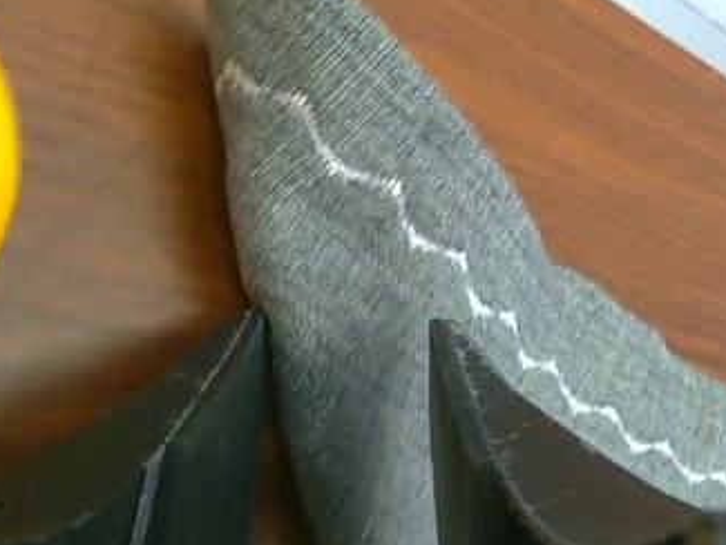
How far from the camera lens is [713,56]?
0.953 feet

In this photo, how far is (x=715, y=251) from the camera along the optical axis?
0.818 ft

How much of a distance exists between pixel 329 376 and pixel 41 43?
72 millimetres

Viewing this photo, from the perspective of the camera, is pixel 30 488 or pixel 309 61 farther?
pixel 309 61

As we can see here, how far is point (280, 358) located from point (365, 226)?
27 millimetres

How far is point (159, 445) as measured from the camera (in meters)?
0.094

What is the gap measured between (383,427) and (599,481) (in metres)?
0.073

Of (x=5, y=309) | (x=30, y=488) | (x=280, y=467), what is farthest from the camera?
(x=280, y=467)

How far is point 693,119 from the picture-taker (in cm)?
25.4

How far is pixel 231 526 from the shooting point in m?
0.126

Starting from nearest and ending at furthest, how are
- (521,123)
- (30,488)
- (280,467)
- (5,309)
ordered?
(30,488), (5,309), (280,467), (521,123)

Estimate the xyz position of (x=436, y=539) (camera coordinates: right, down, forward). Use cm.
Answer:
(1.3, 4.8, 16.0)

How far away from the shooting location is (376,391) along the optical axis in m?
0.155

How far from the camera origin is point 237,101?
0.141m

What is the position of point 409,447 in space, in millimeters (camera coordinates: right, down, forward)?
(8, 31, 158)

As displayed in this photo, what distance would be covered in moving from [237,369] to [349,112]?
47 millimetres

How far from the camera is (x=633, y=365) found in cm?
20.6

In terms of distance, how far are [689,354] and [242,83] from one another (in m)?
0.151

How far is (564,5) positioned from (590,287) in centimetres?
7.9

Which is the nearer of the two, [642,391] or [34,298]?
[34,298]

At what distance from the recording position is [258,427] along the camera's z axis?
0.491 ft

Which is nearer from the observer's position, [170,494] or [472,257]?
[170,494]

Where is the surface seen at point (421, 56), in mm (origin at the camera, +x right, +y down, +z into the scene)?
(13, -48, 190)
